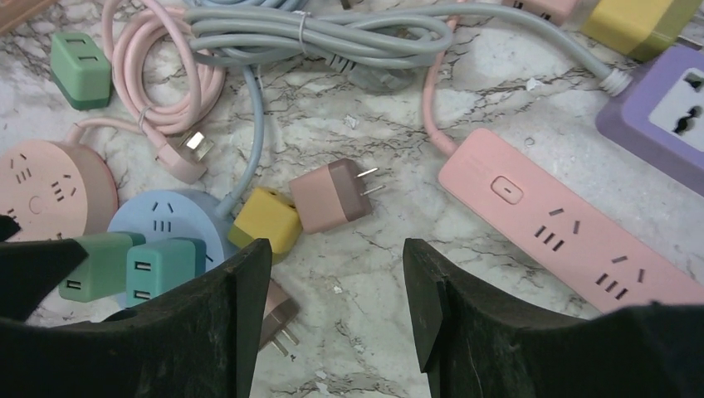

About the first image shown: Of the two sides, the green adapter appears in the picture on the left.
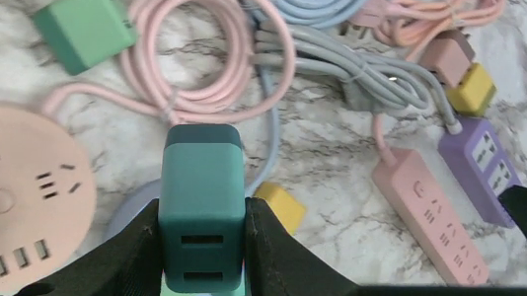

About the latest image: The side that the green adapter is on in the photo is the left.
